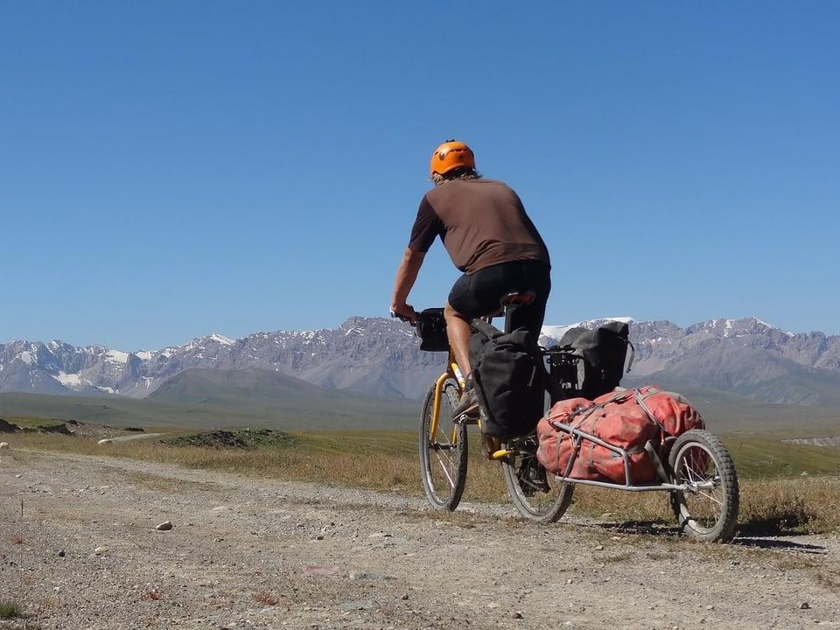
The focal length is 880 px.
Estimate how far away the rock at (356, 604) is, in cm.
462.5
